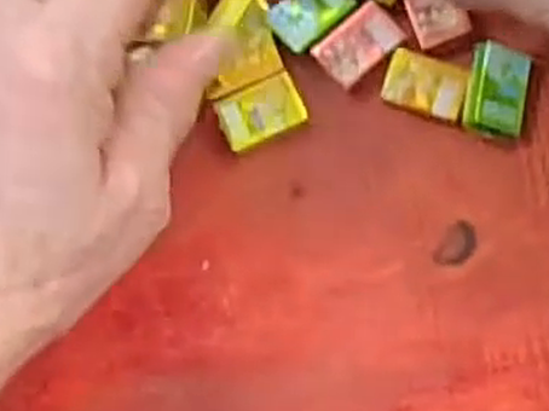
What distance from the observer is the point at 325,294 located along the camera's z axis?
0.283m

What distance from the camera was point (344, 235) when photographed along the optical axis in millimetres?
285

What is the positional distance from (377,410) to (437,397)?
0.018 m

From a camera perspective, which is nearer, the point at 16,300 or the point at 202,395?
the point at 16,300

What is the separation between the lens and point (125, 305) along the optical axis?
29.0 cm

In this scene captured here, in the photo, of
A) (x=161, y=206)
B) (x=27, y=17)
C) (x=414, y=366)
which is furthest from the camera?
(x=414, y=366)

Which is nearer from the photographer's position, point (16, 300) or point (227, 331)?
point (16, 300)

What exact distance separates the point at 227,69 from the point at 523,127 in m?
0.091

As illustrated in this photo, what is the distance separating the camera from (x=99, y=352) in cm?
29.0

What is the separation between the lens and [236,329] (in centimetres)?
28.5

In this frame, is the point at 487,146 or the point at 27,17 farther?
the point at 487,146

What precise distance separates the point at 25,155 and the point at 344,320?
11.0 centimetres

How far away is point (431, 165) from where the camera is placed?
0.281m

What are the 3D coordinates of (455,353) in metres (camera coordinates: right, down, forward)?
(0.054, 0.044, 0.271)

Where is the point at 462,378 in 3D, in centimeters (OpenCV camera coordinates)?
(5.6, 5.2, 27.0)

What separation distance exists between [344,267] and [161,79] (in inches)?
3.18

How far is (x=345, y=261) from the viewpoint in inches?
11.15

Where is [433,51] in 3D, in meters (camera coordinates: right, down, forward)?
(0.048, -0.047, 0.277)

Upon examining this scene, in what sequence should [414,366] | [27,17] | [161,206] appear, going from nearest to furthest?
[27,17] → [161,206] → [414,366]

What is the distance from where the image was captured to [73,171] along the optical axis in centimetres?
22.2

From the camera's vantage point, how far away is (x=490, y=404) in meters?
0.267

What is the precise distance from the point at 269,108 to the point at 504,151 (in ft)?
0.238

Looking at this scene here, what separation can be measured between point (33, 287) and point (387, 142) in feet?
0.385
